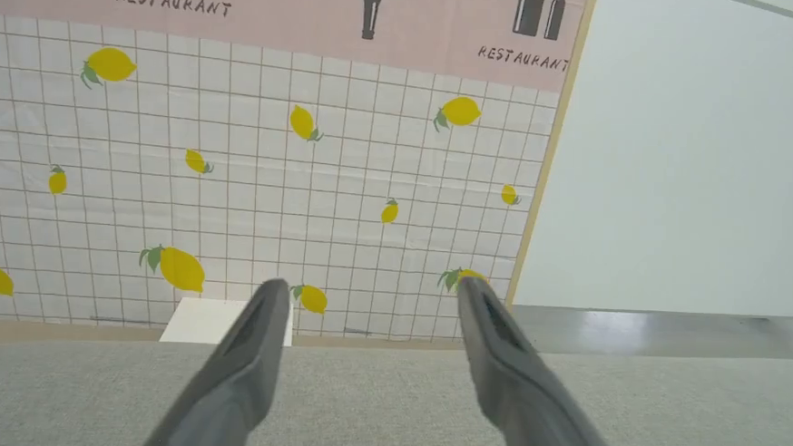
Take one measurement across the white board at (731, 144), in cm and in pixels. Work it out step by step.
Actual size ≈ 78.2 cm
Endpoints: (685, 311), (769, 12)
Size in the image = √((769 - 685)² + (311 - 12)²) = 311 px
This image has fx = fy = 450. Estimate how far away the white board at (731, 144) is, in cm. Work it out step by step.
Depth = focal length × actual size / size in the image = 450 × 78.2 / 311 = 113.2 cm
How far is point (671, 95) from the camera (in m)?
1.029
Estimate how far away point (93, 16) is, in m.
0.682
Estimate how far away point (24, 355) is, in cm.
36.4
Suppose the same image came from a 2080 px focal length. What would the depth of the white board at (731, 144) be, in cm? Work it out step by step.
Depth = focal length × actual size / size in the image = 2080 × 78.2 / 311 = 523.0 cm
